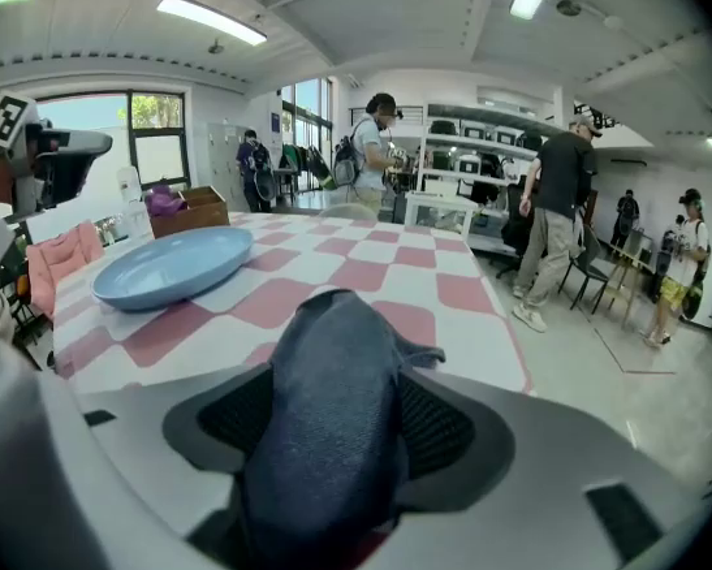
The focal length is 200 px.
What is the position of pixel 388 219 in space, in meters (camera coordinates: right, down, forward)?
(0.539, -1.061, 3.075)

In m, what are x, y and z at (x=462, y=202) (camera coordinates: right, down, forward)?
(0.941, -0.702, 1.532)

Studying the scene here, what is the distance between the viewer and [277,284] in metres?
0.224

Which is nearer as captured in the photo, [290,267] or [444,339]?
[444,339]

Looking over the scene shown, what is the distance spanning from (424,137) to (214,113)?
3409 millimetres

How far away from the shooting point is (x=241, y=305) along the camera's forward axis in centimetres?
18.4

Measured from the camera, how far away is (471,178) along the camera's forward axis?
200.7cm

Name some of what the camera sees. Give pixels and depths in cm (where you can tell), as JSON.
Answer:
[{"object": "cloth", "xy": [327, 398]}, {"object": "plate", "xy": [171, 266], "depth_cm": 24.1}]

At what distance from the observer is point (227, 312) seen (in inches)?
6.72

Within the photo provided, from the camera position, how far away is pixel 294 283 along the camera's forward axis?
0.751 ft

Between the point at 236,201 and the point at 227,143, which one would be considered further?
the point at 236,201

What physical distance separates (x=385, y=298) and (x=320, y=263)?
4.53 inches

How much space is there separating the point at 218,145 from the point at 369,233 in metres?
3.342

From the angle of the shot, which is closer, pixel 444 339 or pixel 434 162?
pixel 444 339

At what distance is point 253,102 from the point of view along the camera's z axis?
2.669 m

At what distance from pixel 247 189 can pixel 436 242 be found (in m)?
2.995

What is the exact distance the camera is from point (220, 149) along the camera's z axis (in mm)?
2178

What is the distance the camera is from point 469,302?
0.210 m
